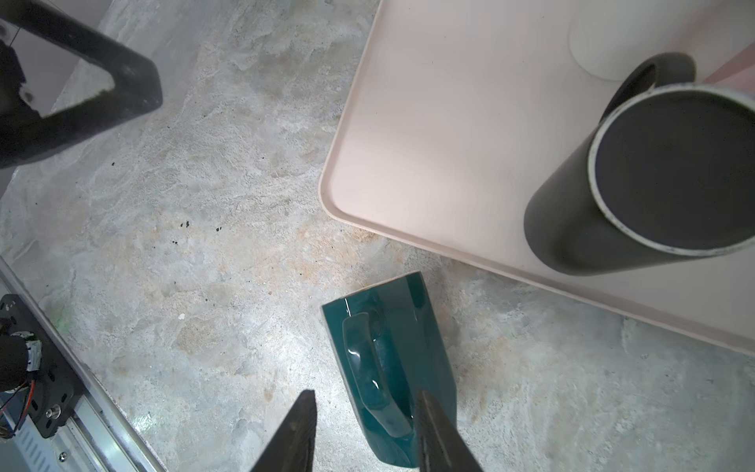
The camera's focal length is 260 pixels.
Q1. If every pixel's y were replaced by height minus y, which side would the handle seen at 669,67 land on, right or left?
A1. Right.

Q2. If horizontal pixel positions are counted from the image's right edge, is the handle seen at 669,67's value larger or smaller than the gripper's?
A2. Smaller.

